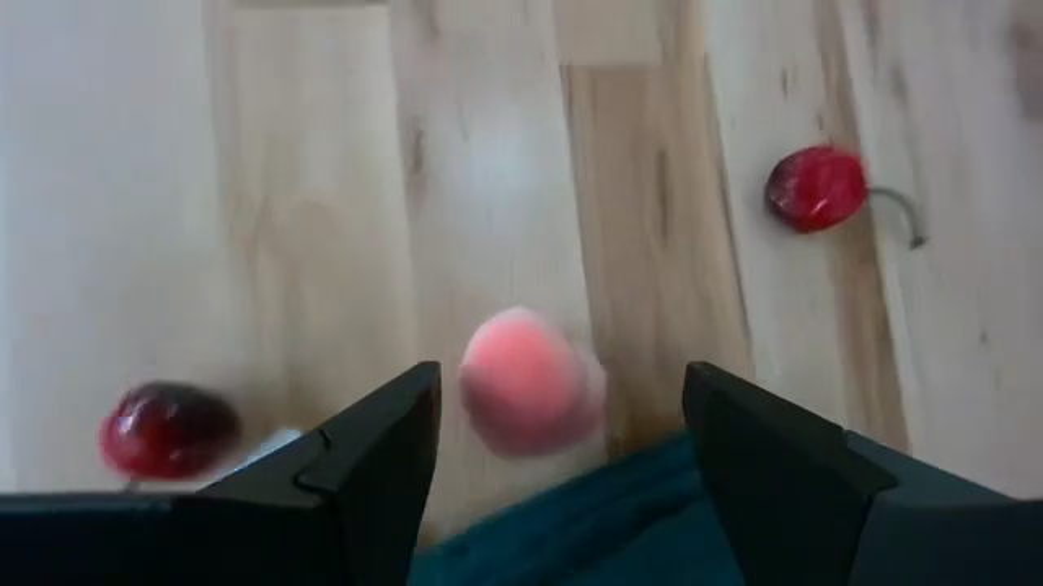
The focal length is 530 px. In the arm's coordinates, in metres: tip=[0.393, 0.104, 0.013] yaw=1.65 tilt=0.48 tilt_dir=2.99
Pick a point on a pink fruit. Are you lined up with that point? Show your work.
Pink fruit: at (530, 383)
Going straight down, the gripper lands at: (573, 389)
Gap right in the picture ~ -0.009 m
Gap up in the picture ~ 0.002 m
Picture right, in the arm's axes = (cos(yaw), sin(yaw)) = (cos(1.65), sin(1.65)) = (-0.079, 0.997)
Picture up, in the arm's axes = (-sin(yaw), cos(yaw)) = (-0.997, -0.079)
Move = gap right * picture right + gap up * picture up = -0.009 * (-0.079, 0.997) + 0.002 * (-0.997, -0.079) = (-0.001, -0.009) m
Target = tip + move = (0.393, 0.104) + (-0.001, -0.009) = (0.392, 0.095) m
Distance to move = sqrt((-0.001)**2 + (-0.009)**2) = 0.009 m
Lined up (within 0.02 m)? 0.009 < 0.02, so yes
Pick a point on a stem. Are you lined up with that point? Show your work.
Stem: at (908, 210)
Going straight down, the gripper lands at: (573, 389)
Gap right in the picture ~ 0.107 m
Gap up in the picture ~ 0.050 m
Picture right, in the arm's axes = (cos(yaw), sin(yaw)) = (cos(1.65), sin(1.65)) = (-0.079, 0.997)
Picture up, in the arm's axes = (-sin(yaw), cos(yaw)) = (-0.997, -0.079)
Move = gap right * picture right + gap up * picture up = 0.107 * (-0.079, 0.997) + 0.050 * (-0.997, -0.079) = (-0.058, 0.103) m
Target = tip + move = (0.393, 0.104) + (-0.058, 0.103) = (0.335, 0.207) m
Distance to move = sqrt((-0.058)**2 + 0.103**2) = 0.118 m
Lined up (within 0.02 m)? 0.118 >= 0.02, so no
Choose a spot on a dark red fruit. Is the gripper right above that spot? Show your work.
Dark red fruit: at (167, 432)
Going straight down, the gripper lands at: (573, 389)
Gap right in the picture ~ -0.082 m
Gap up in the picture ~ -0.009 m
Picture right, in the arm's axes = (cos(yaw), sin(yaw)) = (cos(1.65), sin(1.65)) = (-0.079, 0.997)
Picture up, in the arm's axes = (-sin(yaw), cos(yaw)) = (-0.997, -0.079)
Move = gap right * picture right + gap up * picture up = -0.082 * (-0.079, 0.997) + (-0.009) * (-0.997, -0.079) = (0.015, -0.081) m
Target = tip + move = (0.393, 0.104) + (0.015, -0.081) = (0.408, 0.023) m
Distance to move = sqrt(0.015**2 + (-0.081)**2) = 0.082 m
Lined up (within 0.02 m)? 0.082 >= 0.02, so no
